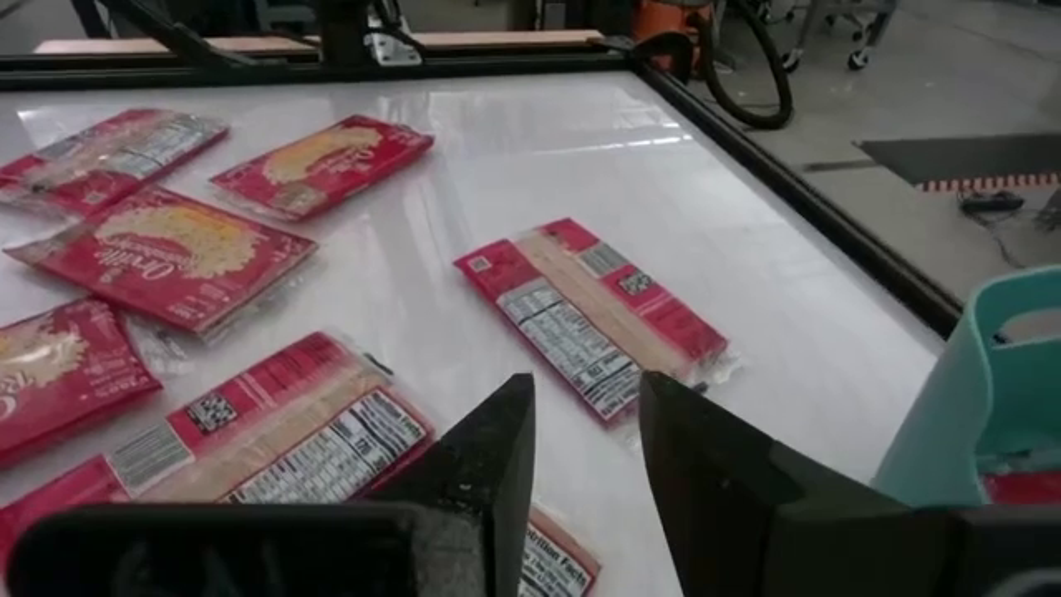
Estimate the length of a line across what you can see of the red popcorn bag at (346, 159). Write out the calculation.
Physical size ≈ 16.4 cm
Edges: (241, 205), (413, 131)
Apparent size = √((413 − 241)² + (205 − 131)²) = 187 px
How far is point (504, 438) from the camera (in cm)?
7.5
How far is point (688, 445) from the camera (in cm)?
7.9
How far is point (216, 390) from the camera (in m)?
0.27
